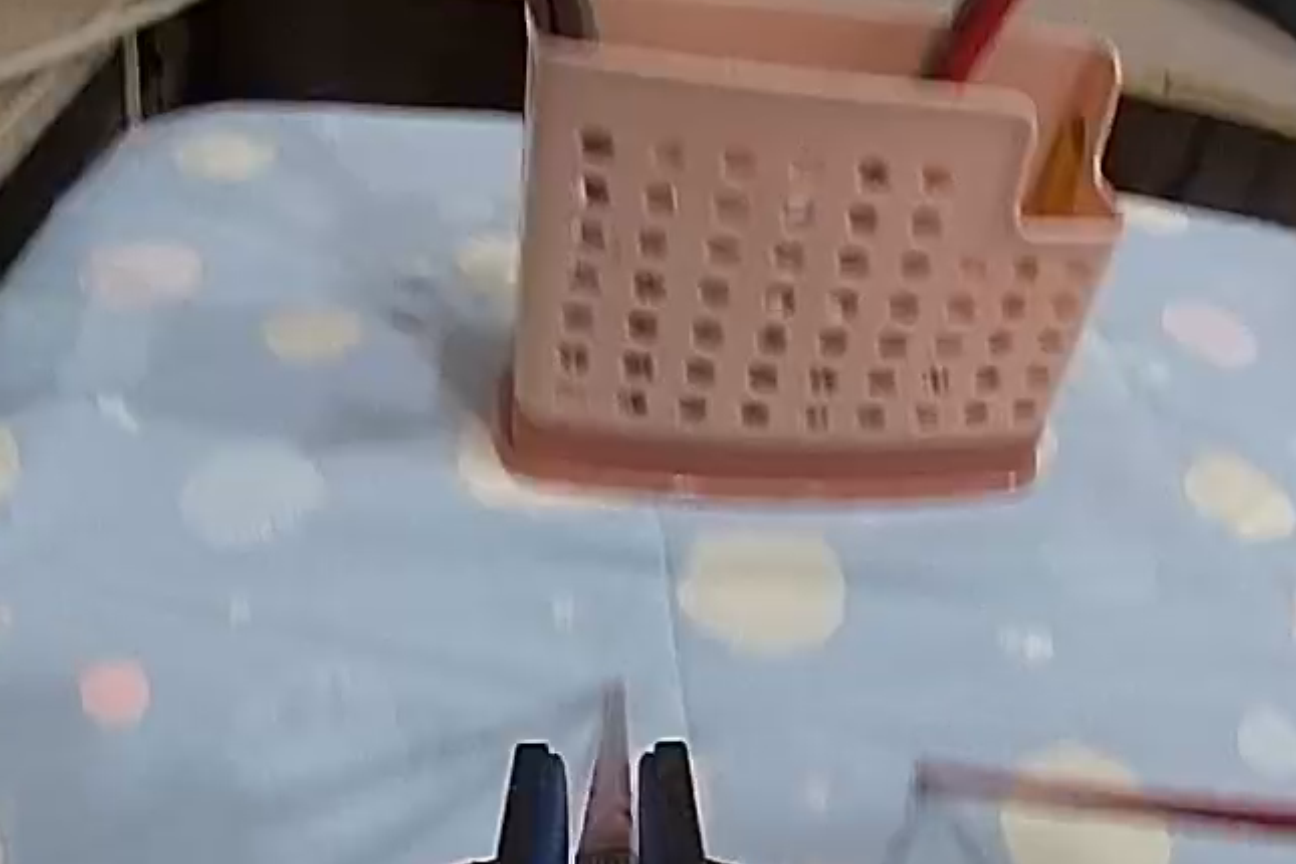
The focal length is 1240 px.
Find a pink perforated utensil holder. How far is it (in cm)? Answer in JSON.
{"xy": [792, 272], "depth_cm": 34.6}
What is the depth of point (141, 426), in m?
0.393
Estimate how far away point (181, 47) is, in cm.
76.5
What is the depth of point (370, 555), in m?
0.363
